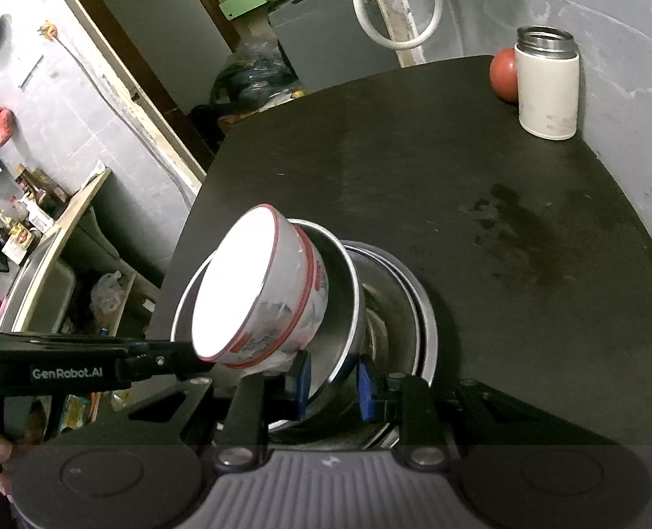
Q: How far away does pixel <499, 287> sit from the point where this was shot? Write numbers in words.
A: Eight inches.
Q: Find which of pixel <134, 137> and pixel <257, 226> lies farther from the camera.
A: Pixel <134, 137>.
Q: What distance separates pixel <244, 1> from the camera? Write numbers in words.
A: Fifty-two inches.
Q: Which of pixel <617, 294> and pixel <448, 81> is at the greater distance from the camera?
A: Pixel <448, 81>.
